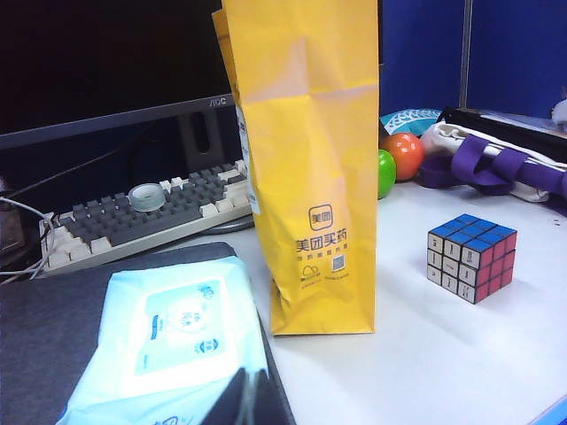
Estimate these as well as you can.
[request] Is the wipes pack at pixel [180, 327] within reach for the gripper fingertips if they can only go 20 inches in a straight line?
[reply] yes
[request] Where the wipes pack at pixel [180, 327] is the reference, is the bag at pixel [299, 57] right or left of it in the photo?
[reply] right
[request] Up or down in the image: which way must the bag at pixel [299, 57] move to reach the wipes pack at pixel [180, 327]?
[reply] down
